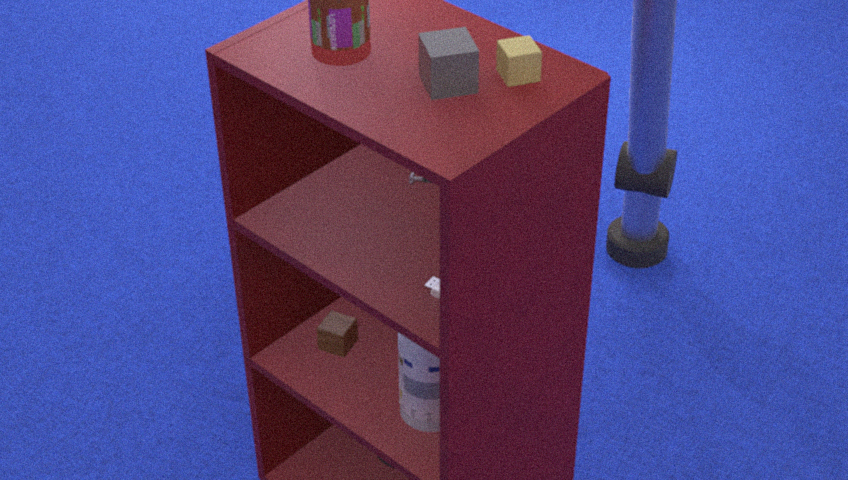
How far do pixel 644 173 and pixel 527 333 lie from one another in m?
0.553

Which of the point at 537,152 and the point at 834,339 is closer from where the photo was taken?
the point at 537,152

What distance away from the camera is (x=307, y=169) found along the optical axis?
131.8 centimetres

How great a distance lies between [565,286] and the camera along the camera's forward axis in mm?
1226

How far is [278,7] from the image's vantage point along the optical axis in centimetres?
235.4

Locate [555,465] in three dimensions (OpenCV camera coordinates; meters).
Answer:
(0.136, 0.233, 1.384)

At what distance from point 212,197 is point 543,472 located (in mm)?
756

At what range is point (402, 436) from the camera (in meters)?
1.294

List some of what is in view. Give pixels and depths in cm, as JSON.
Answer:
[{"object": "block", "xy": [337, 333], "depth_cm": 136.4}]

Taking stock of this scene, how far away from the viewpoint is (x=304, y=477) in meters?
1.491

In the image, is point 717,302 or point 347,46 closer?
point 347,46

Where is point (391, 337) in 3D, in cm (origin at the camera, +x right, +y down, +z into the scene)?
(-3.4, 10.2, 140.4)

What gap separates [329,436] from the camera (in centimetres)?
154.0

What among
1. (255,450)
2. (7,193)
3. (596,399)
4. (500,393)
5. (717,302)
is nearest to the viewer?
(500,393)

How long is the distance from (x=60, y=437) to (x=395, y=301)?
0.578m

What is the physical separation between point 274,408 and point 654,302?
1.803ft

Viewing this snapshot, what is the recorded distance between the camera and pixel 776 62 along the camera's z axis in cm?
219.8

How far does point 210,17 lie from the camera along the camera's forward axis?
2.328 m
